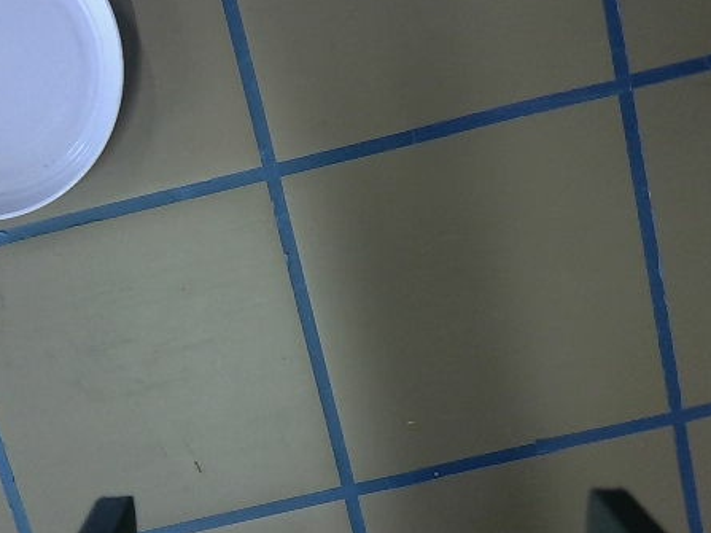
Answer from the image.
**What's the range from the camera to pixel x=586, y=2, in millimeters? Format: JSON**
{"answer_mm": 484}

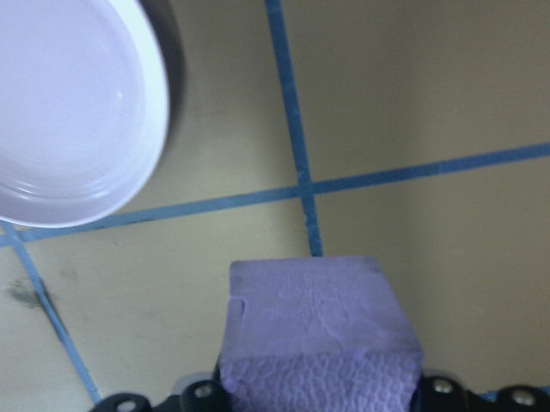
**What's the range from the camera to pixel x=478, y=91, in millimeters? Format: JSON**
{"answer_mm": 263}

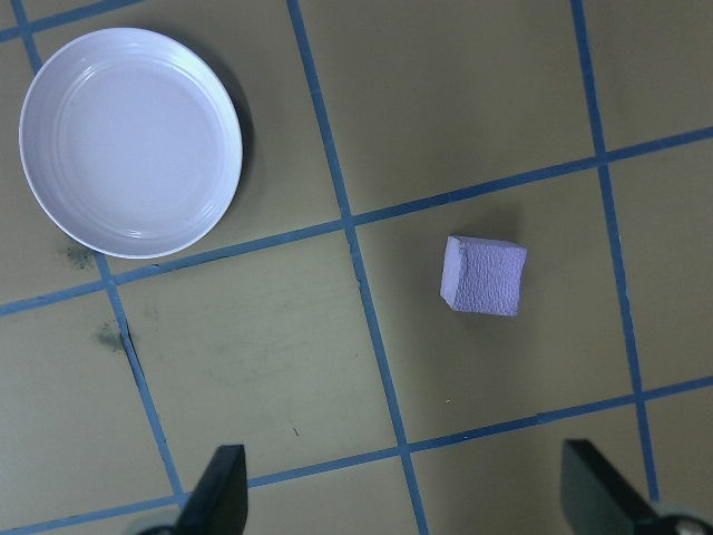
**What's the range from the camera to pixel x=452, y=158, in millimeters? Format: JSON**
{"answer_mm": 476}

